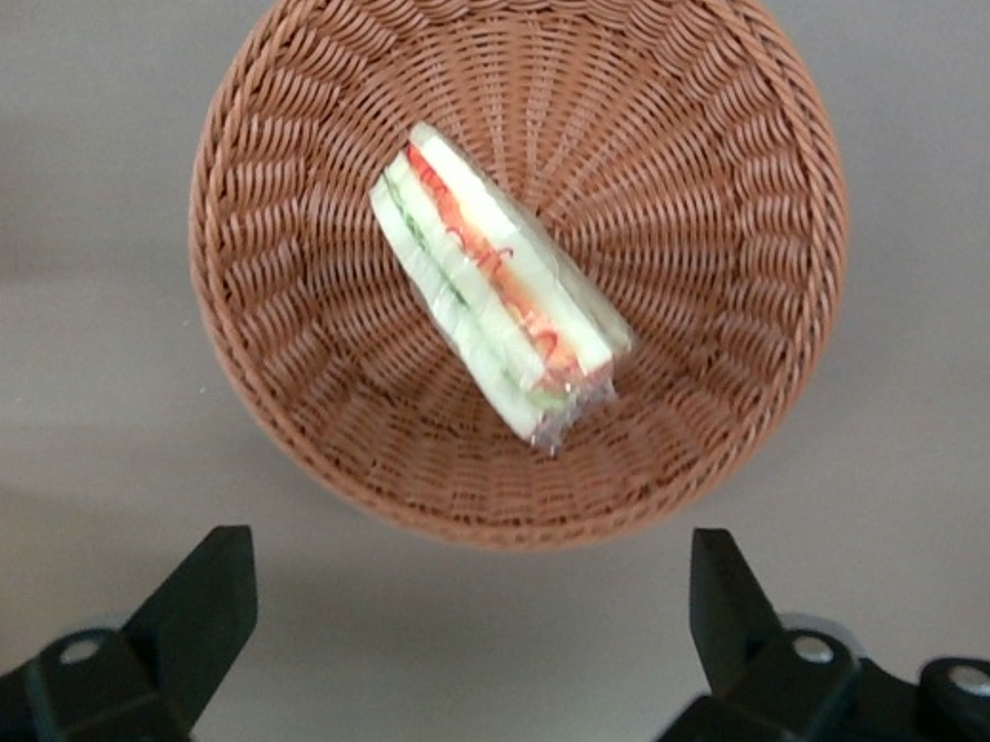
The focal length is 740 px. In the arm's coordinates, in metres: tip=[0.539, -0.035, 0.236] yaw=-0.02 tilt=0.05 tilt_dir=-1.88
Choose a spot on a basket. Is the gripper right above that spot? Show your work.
Basket: at (300, 82)
Going straight down, the gripper lands at: (503, 377)
Gap right in the image ≈ -0.093 m
Gap up in the image ≈ 0.112 m
Image right, in the arm's axes = (cos(yaw), sin(yaw)) = (cos(-0.02), sin(-0.02)) = (1.000, -0.020)
Image up, in the arm's axes = (-sin(yaw), cos(yaw)) = (0.020, 1.000)
Move = gap right · image right + gap up · image up = -0.093 · (1.000, -0.020) + 0.112 · (0.020, 1.000) = (-0.091, 0.114) m
Target = tip + move = (0.539, -0.035) + (-0.091, 0.114) = (0.448, 0.079) m
Length of the move = √((-0.091)² + 0.114²) = 0.146 m
Lined up (within 0.02 m)? 0.146 ≥ 0.02, so no
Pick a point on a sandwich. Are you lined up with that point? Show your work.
Sandwich: at (500, 283)
Going straight down, the gripper lands at: (503, 377)
Gap right in the image ≈ -0.002 m
Gap up in the image ≈ 0.031 m
Image right, in the arm's axes = (cos(yaw), sin(yaw)) = (cos(-0.02), sin(-0.02)) = (1.000, -0.020)
Image up, in the arm's axes = (-sin(yaw), cos(yaw)) = (0.020, 1.000)
Move = gap right · image right + gap up · image up = -0.002 · (1.000, -0.020) + 0.031 · (0.020, 1.000) = (-0.001, 0.031) m
Target = tip + move = (0.539, -0.035) + (-0.001, 0.031) = (0.538, -0.004) m
Length of the move = √((-0.001)² + 0.031²) = 0.031 m
Lined up (within 0.02 m)? 0.031 ≥ 0.02, so no
